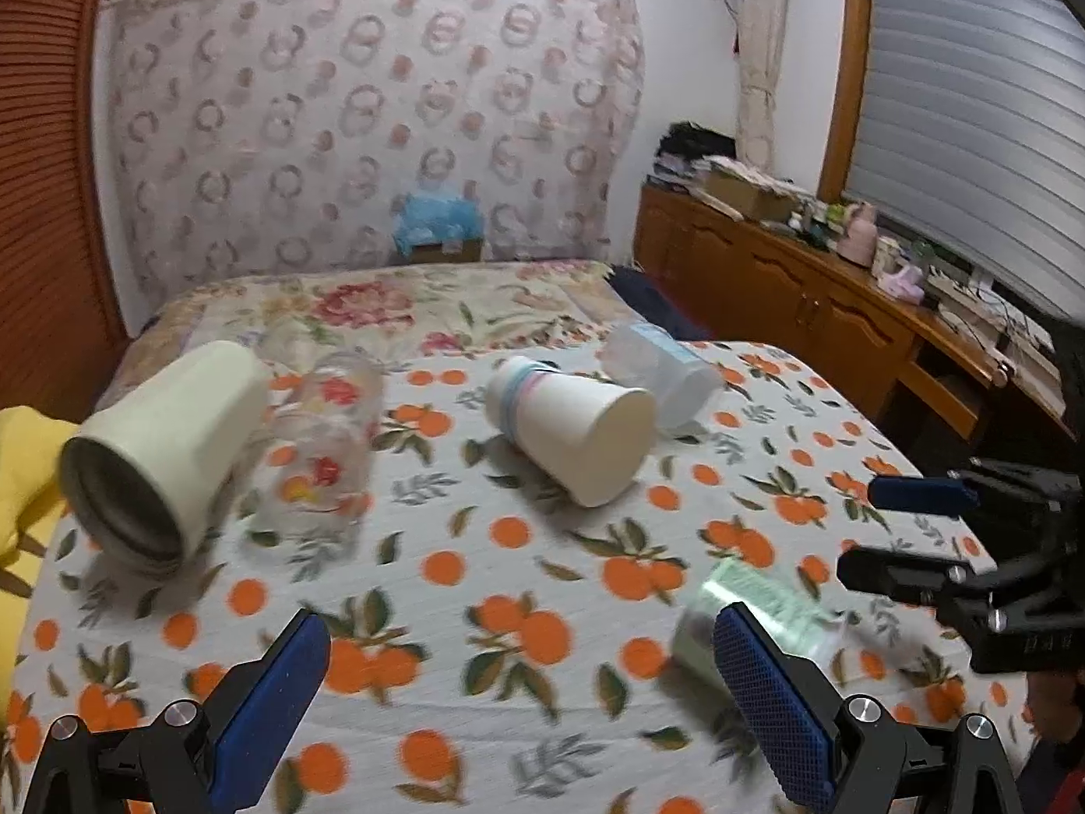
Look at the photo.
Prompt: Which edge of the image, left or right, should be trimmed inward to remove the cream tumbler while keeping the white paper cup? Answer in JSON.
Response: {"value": "left"}

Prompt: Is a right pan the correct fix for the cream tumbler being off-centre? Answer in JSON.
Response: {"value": "no"}

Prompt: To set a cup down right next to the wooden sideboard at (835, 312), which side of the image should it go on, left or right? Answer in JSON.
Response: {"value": "right"}

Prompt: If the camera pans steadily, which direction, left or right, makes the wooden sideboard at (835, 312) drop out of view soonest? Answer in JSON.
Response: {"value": "left"}

